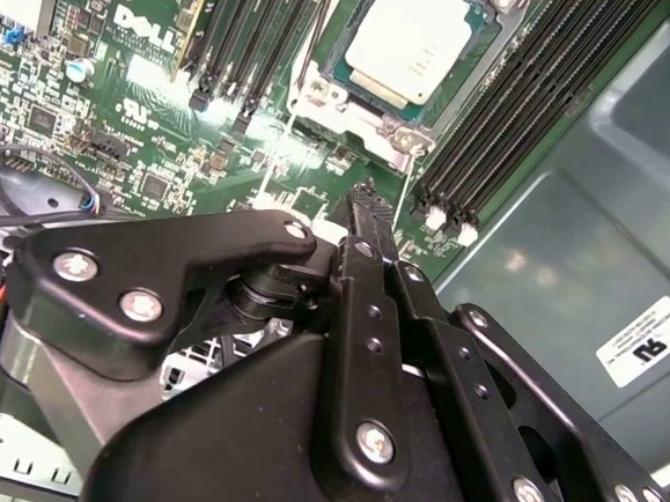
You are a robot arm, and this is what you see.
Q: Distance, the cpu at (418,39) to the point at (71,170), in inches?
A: 7
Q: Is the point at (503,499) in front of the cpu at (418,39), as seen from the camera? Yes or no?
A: yes
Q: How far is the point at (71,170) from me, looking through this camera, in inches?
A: 8
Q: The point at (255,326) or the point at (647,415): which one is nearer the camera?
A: point at (255,326)
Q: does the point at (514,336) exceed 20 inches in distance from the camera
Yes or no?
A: no
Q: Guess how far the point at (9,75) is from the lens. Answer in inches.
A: 8
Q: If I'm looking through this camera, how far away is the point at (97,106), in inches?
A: 8
